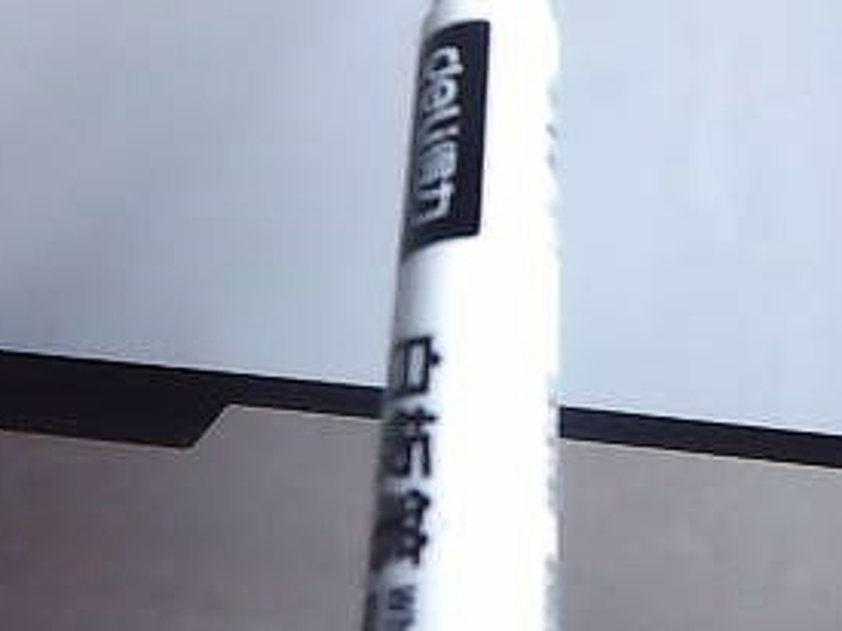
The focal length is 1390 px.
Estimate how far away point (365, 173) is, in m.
0.47
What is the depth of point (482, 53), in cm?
13.7
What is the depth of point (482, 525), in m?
0.11
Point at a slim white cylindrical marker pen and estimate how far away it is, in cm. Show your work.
Location: (466, 528)
Endpoints: (386, 397), (556, 415)
Span in pixels = √((556 − 386)² + (415 − 397)²) = 171 px
True span ≈ 1.4 cm
Distance from the camera = focal length × true span / span in pixels = 1390 × 1.4 / 171 = 11.4 cm
